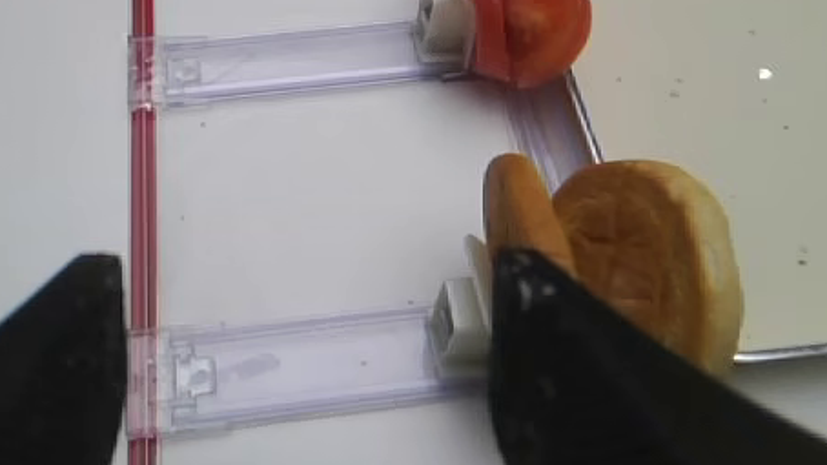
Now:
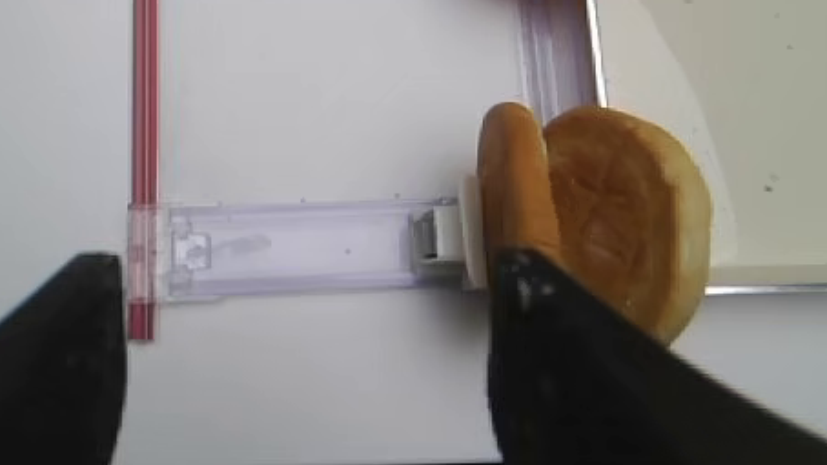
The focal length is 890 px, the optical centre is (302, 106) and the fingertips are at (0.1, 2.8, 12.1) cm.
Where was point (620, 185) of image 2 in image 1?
[631, 223]
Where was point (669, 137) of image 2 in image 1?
[668, 165]
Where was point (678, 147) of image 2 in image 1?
[679, 170]
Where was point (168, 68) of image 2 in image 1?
[166, 199]
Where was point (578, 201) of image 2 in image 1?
[595, 258]
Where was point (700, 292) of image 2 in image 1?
[738, 310]
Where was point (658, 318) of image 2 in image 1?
[700, 348]
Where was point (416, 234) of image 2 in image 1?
[434, 332]
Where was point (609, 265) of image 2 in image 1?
[639, 311]
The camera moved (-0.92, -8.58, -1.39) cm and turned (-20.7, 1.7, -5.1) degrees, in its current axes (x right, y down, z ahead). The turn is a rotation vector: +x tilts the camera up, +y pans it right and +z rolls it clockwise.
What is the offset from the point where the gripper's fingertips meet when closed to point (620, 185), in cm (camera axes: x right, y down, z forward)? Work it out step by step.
Same point in image 1: (631, 223)
Lens distortion: small
Without the rotation = (631, 223) rotated by (20.7, -1.7, 5.1) degrees = (608, -74)
Disparity in y = -74 - 185 = -259 px
Pixels from centre = -74 - 106 = -180 px
Depth = (focal length * move down - pixels from centre * move ahead) / disparity = (890 * (-8.58) - (-180) * (-1.39)) / (-259) = (-7636.2 - 250.2) / (-259) = -7886.4 / (-259) = 30.4 cm
Right of the camera = (x - centre x) * depth / focal length = (620 - 302) * 30.4 / 890 = 10.9 cm
Down from the camera = (y - centre y) * depth / focal length = (185 - 106) * 30.4 / 890 = 2.7 cm
From the fingertips = (right, down, depth) - fingertips = (10.9, 2.7, 30.4) - (0.1, 2.8, 12.1) = (10.8, -0.1, 18.3) cm
Between the fingers? no
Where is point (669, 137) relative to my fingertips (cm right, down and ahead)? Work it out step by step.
Same point in image 1: (668, 165)
Lens distortion: small
Without the rotation = (668, 165) rotated by (20.7, -1.7, 5.1) degrees = (658, -130)
Disparity in y = -130 - 137 = -267 px
Pixels from centre = -130 - 106 = -236 px
Depth = (focal length * move down - pixels from centre * move ahead) / disparity = (890 * (-8.58) - (-236) * (-1.39)) / (-267) = (-7636.2 - 328.04) / (-267) = -7964.24 / (-267) = 29.8 cm
Right of the camera = (x - centre x) * depth / focal length = (669 - 302) * 29.8 / 890 = 12.3 cm
Down from the camera = (y - centre y) * depth / focal length = (137 - 106) * 29.8 / 890 = 1.0 cm
From the fingertips = (right, down, depth) - fingertips = (12.3, 1.0, 29.8) - (0.1, 2.8, 12.1) = (12.2, -1.8, 17.7) cm
Between the fingers? no
